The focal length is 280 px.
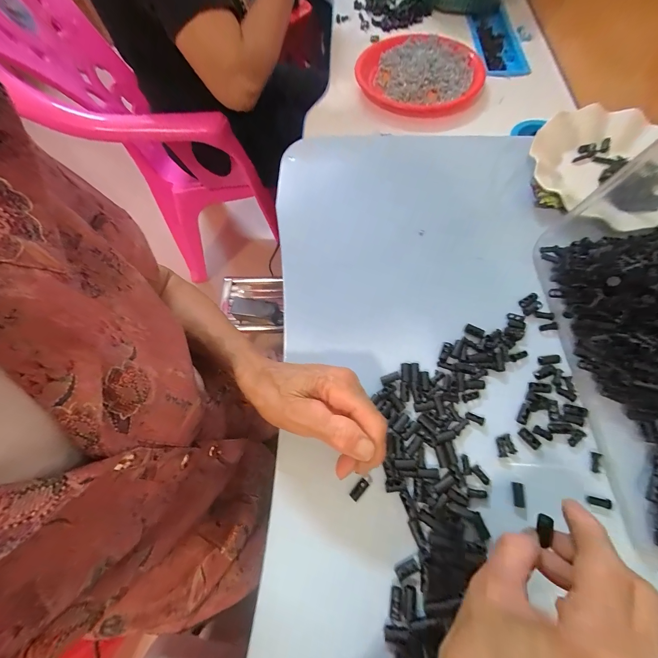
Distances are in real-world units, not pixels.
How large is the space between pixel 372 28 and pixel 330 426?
926mm

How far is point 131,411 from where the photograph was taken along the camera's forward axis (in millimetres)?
180

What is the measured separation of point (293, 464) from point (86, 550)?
140mm

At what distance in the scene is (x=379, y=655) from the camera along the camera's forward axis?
20.3cm

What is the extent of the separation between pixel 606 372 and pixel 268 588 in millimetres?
341

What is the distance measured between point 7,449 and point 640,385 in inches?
17.26

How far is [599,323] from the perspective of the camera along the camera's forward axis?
262 mm

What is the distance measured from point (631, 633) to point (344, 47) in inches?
34.02

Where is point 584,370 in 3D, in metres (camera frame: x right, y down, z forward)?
(0.235, 0.038, 0.260)

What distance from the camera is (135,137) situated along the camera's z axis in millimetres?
767

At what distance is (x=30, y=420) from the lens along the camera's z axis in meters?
0.142

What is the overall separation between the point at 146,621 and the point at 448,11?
1.186m

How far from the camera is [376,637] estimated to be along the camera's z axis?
0.679ft

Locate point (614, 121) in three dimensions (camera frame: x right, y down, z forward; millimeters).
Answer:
(343, -249, 340)

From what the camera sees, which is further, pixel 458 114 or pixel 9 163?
pixel 458 114

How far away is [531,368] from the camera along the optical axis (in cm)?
27.2

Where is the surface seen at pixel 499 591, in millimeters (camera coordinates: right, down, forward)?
(91, 140, 150)

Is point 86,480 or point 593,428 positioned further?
point 593,428

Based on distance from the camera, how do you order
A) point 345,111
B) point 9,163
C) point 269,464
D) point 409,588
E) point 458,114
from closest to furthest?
point 9,163, point 409,588, point 269,464, point 458,114, point 345,111

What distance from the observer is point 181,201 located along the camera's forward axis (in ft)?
2.861

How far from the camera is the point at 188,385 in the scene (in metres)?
0.227

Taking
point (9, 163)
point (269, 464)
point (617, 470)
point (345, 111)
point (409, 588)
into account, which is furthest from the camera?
point (345, 111)

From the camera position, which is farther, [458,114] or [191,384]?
[458,114]
